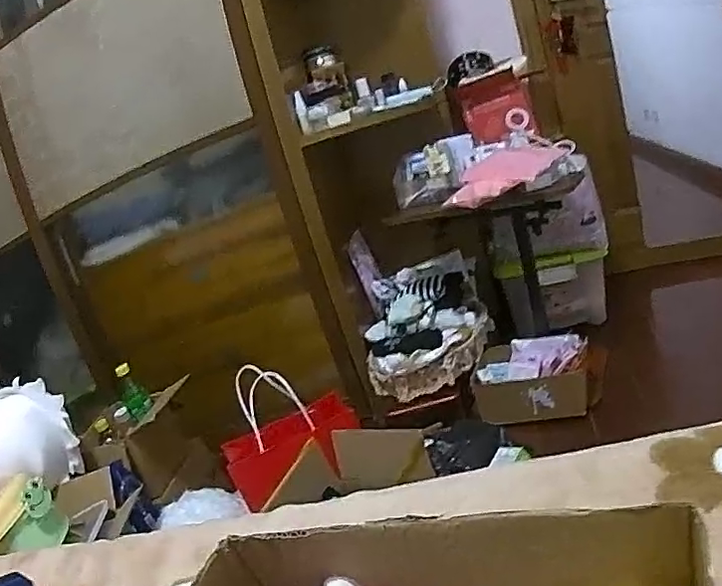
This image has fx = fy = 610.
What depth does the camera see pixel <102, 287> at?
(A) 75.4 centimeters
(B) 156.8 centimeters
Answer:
(B)
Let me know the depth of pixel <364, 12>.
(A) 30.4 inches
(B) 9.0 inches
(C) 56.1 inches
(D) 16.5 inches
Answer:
(C)
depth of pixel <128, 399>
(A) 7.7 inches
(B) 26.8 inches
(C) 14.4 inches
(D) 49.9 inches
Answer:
(D)
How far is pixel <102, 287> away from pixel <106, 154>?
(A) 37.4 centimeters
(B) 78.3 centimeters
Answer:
(A)
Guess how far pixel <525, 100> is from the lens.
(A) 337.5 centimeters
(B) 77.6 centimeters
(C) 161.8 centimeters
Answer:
(C)
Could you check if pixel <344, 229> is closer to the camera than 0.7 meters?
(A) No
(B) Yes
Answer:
(A)
